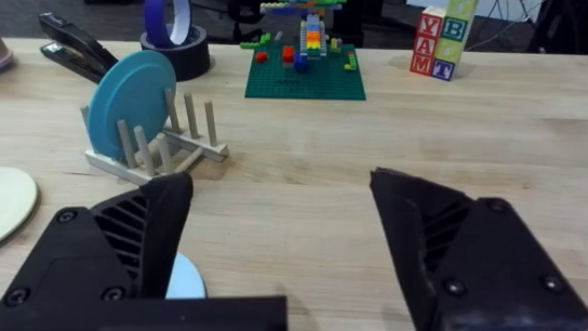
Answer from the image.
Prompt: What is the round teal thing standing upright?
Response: A plate

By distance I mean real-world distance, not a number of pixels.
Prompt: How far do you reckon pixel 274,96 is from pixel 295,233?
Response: 224 mm

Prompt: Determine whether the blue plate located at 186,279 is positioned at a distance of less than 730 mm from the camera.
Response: Yes

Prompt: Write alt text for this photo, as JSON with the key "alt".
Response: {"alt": "Black gripper jaws above a wooden table with plates, a wooden rack, toy bricks and letter blocks"}

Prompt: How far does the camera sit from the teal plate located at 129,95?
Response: 358 mm

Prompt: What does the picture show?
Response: A gripper's black jaws reach over a light wooden table holding plates, a small wooden rack, rolls of tape, a toy brick build and letter blocks.

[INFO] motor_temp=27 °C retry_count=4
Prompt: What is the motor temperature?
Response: 27 °C

